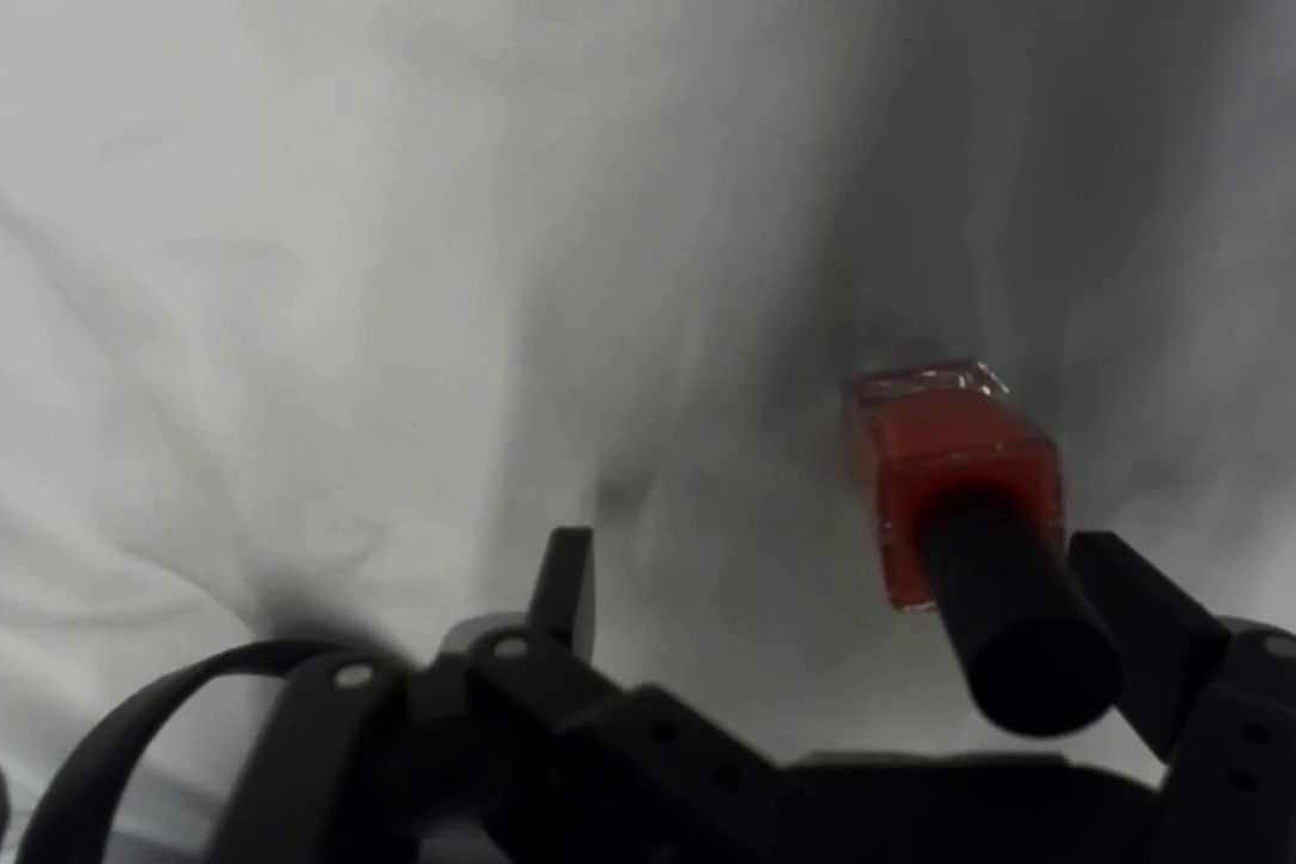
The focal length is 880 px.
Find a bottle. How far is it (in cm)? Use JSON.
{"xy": [955, 468], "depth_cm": 13.2}
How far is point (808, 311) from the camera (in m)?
0.167
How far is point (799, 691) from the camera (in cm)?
19.9
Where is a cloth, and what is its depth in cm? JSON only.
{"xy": [255, 301], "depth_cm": 17.5}
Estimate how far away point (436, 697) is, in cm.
11.2
